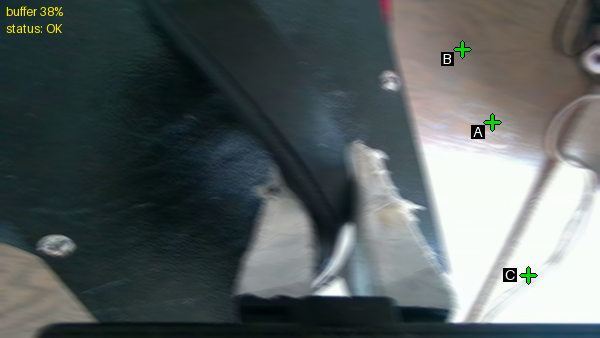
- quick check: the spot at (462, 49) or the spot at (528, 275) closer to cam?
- The spot at (462, 49).
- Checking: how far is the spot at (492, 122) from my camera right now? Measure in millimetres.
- 499 millimeters.
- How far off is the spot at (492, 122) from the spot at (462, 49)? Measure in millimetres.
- 146 millimeters.
